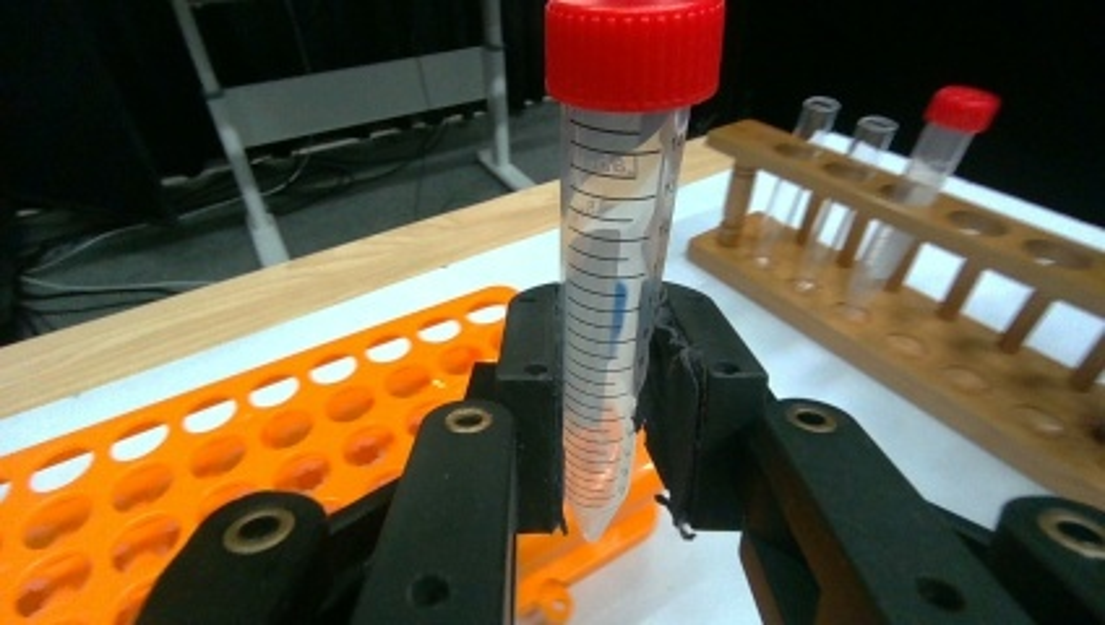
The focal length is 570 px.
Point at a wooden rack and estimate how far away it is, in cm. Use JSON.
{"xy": [1022, 402], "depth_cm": 25.0}
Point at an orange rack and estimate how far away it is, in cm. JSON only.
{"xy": [301, 425], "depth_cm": 20.4}
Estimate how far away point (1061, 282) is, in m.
0.205
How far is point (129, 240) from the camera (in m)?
1.572
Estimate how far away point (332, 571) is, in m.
0.063
